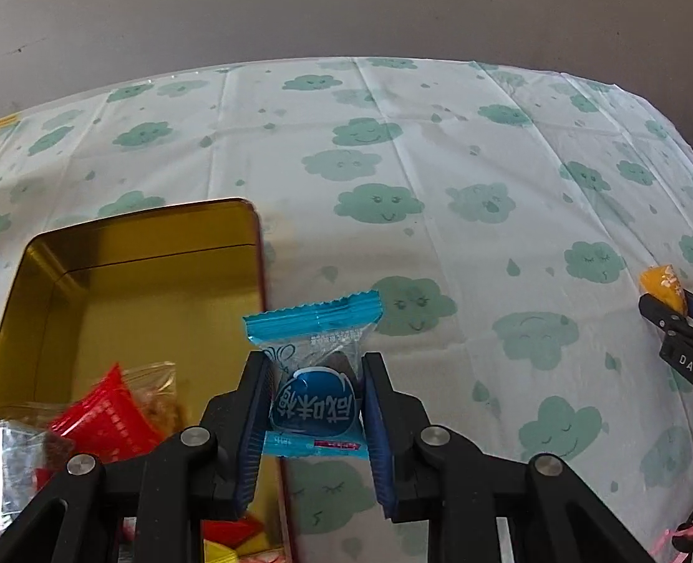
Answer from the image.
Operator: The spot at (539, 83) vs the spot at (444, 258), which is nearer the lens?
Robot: spot at (444, 258)
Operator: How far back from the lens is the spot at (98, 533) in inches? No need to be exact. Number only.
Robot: 2
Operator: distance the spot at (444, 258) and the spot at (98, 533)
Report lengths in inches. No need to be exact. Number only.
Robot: 10
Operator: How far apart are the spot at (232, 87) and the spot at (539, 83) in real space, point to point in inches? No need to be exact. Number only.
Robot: 17
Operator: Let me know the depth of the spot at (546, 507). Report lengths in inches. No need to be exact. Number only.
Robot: 2
